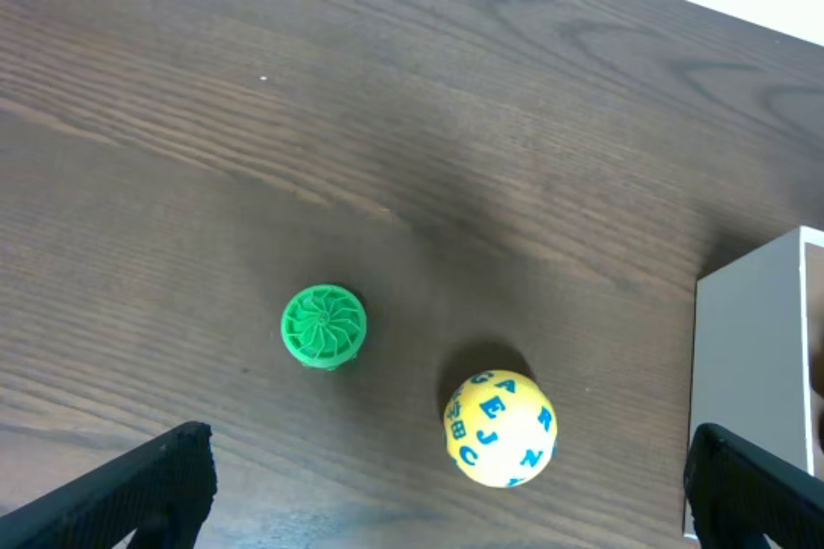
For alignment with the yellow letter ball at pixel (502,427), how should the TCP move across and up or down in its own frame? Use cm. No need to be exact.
right by 3 cm, then down by 12 cm
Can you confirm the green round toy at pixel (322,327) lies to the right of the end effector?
no
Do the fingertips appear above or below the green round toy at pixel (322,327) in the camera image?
below
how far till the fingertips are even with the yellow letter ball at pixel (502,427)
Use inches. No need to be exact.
5 in
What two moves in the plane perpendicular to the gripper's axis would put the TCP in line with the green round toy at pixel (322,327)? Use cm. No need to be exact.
left by 7 cm, then down by 9 cm
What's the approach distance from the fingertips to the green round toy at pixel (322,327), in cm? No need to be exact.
19 cm
